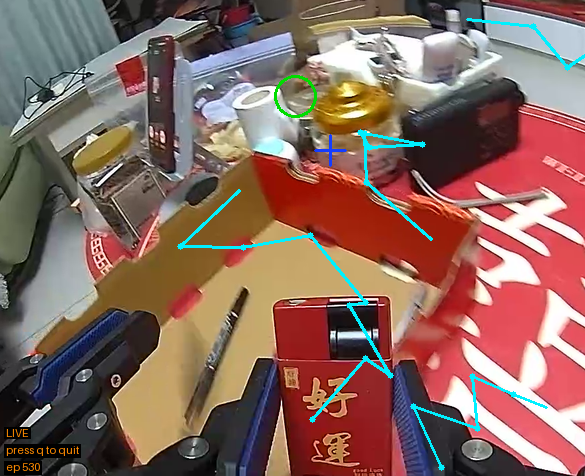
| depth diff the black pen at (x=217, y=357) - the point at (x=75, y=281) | -0.985 metres |
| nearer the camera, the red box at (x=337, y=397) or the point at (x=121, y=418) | the red box at (x=337, y=397) |
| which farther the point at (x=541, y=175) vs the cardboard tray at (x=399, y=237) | the point at (x=541, y=175) |
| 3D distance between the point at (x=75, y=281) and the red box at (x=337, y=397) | 1.453 metres |
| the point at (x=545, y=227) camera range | 0.340 metres |
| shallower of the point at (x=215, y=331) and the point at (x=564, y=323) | the point at (x=564, y=323) |
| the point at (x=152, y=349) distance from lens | 0.166 metres |
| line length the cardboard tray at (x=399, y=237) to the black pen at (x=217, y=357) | 0.183 metres |
